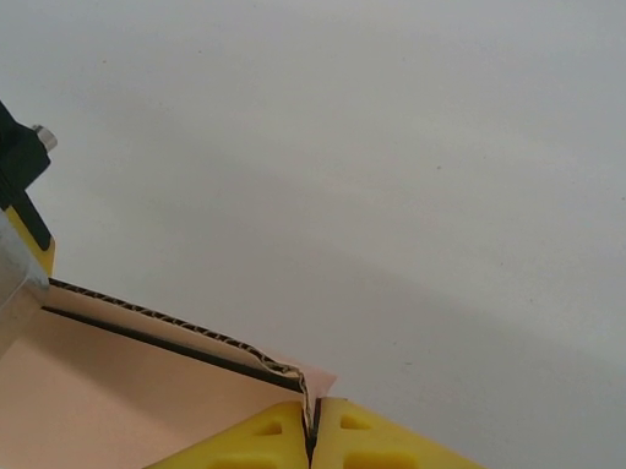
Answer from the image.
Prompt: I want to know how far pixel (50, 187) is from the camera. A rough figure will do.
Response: Approximately 12 in.

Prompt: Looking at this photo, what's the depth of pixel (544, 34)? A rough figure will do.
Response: Pixel (544, 34) sits about 14 in away.

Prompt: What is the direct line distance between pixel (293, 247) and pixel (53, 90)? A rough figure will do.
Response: Around 10 in.

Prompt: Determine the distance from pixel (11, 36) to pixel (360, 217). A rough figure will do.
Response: It comes to 15 in.

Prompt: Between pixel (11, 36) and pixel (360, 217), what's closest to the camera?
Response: Pixel (360, 217) is in front.

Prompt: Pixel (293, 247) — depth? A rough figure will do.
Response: Its depth is about 10 in.

